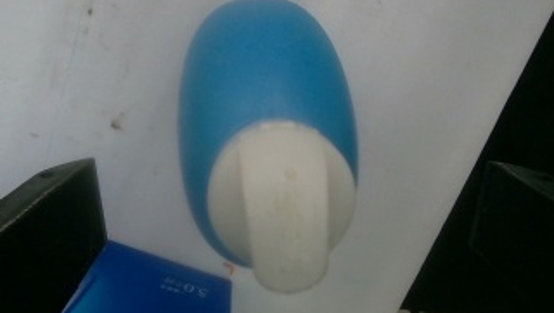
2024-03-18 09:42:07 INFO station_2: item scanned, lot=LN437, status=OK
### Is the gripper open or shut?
The gripper is open, with its fingers well apart.

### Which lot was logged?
LN437

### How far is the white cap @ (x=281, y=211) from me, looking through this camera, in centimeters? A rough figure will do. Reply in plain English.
Depth: 8 cm.

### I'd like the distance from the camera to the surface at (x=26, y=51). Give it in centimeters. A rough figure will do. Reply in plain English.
Somewhere near 24 cm.

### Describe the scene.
A rounded blue object with a white round part and a protruding white tab lies on a pale, slightly marked surface. Dark gripper fingers show at the left and right edges. Part of a flat, darker blue item with faint print is at the bottom left.

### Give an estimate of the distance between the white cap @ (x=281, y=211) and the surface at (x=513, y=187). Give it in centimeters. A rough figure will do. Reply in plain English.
It's about 5 cm.

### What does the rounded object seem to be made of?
Smooth plastic, it seems

